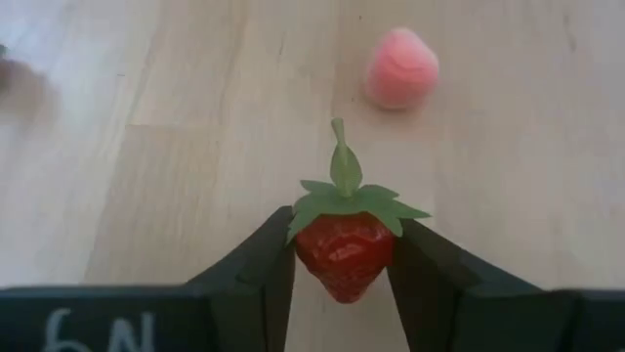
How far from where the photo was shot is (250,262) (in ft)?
0.217

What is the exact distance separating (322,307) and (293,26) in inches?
5.40

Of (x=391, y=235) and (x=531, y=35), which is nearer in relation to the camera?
(x=391, y=235)

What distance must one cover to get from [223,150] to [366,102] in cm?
7.2

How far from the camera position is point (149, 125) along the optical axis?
15.1cm

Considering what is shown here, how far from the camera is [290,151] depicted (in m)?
0.146

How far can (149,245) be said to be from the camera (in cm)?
13.5

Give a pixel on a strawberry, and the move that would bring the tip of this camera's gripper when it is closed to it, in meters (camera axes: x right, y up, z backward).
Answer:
(344, 246), offset (-0.002, 0.000, 0.027)

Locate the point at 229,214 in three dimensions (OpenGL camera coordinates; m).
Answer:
(-0.035, -0.018, -0.138)

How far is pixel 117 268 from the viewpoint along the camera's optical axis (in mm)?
133

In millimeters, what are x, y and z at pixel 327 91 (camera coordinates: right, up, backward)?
(8, 40, -154)

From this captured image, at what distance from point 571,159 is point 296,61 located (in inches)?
5.36

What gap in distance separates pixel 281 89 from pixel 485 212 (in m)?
0.109

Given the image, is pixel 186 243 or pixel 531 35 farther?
pixel 531 35

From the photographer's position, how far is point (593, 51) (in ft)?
0.514

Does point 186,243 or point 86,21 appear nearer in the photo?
point 186,243

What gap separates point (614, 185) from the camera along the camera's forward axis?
5.39 inches

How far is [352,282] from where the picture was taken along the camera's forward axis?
0.088 metres
